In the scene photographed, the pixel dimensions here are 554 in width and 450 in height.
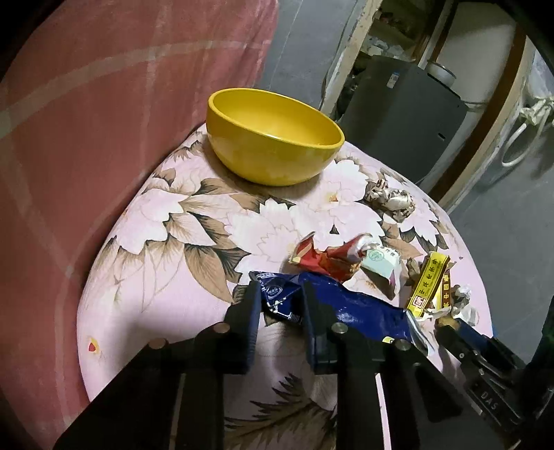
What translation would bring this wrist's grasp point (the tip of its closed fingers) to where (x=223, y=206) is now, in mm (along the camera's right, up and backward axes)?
(-42, 55, -30)

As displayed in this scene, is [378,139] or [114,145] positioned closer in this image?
[114,145]

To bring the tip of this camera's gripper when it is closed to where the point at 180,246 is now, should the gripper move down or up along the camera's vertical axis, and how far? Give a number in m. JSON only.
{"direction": "up", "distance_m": 0.027}

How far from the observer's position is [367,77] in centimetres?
95.8

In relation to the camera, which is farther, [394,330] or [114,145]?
[394,330]

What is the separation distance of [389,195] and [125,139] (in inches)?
9.64

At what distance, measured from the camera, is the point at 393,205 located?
212 mm

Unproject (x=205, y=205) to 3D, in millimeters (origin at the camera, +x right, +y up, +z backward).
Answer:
(-55, 21, -152)

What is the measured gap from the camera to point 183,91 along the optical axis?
0.145m

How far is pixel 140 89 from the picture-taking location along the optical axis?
0.286 ft

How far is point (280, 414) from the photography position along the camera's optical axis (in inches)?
3.17

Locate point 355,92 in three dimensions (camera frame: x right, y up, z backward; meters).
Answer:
(0.511, 0.927, -1.111)

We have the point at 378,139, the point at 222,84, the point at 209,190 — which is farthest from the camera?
the point at 378,139

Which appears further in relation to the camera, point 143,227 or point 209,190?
point 209,190

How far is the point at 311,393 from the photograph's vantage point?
0.303 ft

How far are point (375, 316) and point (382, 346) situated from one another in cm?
6.1

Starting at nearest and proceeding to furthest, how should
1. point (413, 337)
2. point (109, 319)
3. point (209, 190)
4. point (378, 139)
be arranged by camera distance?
1. point (109, 319)
2. point (413, 337)
3. point (209, 190)
4. point (378, 139)

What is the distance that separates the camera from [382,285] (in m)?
0.168

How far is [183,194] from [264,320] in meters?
0.108

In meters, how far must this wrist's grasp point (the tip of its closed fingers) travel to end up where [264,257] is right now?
0.026

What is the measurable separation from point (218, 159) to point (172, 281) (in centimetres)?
13.2

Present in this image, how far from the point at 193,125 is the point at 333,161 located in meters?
0.174

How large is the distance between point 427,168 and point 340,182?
3.827ft

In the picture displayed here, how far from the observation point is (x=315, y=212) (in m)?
0.203

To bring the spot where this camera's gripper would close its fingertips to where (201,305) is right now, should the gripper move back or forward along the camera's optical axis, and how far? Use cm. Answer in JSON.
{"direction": "back", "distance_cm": 2.4}

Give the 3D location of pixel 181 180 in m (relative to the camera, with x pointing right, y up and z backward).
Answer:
(-0.078, 0.043, -0.157)

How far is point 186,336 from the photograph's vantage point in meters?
0.093
